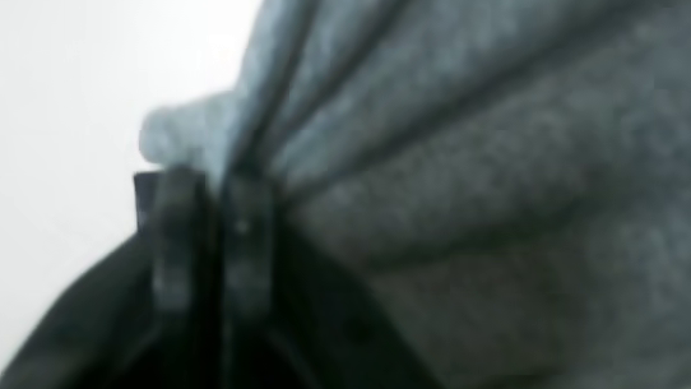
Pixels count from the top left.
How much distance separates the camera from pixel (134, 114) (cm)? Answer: 19cm.
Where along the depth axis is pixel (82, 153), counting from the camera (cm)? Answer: 20cm.
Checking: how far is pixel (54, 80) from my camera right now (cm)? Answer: 19cm.
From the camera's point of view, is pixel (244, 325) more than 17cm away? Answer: No.
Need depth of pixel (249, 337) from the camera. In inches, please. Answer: 3in.
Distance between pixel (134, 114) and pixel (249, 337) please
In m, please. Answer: 0.13m.
